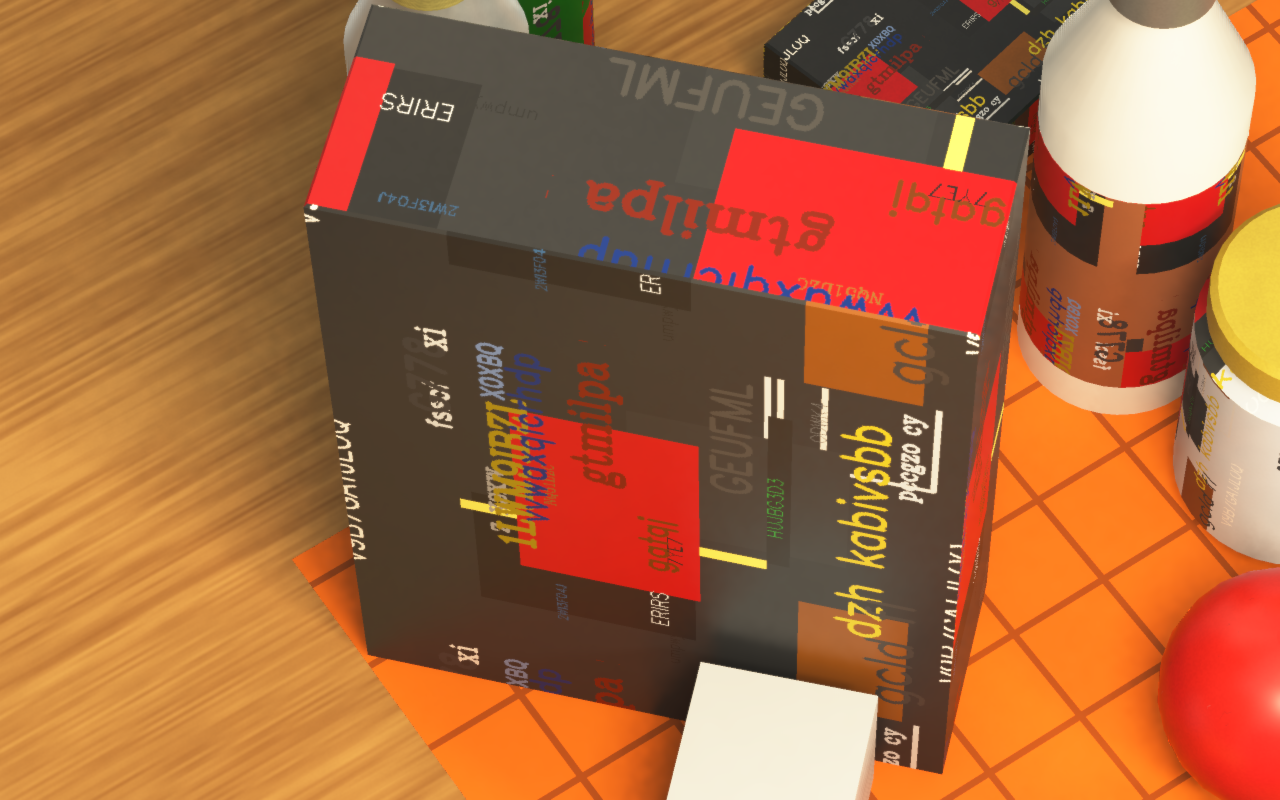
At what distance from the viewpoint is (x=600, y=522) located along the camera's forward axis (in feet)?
3.94

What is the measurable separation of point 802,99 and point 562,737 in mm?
243

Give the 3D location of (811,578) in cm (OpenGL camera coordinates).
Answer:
(4.4, -4.6, -119.8)

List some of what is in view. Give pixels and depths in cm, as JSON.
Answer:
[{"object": "box", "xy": [663, 370], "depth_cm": 112.7}]

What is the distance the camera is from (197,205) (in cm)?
137.7

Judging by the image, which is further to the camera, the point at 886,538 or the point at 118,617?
the point at 118,617

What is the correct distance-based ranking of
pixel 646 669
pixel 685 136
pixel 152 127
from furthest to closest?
pixel 152 127, pixel 646 669, pixel 685 136

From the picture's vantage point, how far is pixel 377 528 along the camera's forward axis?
4.040 feet

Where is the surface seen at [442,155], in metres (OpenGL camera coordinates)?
(-0.047, 0.059, -1.109)

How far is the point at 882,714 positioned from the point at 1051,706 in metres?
0.06

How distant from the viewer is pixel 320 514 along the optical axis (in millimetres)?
1322

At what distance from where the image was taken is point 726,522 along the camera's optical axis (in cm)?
118.3

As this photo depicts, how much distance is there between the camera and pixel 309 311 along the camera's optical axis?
4.453ft

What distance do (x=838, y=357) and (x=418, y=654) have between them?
0.23 m

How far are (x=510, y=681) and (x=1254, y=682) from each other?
0.21 meters

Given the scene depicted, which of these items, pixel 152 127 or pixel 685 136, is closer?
pixel 685 136

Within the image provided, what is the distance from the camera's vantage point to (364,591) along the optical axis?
1264mm

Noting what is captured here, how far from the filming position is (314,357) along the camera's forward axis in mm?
1349
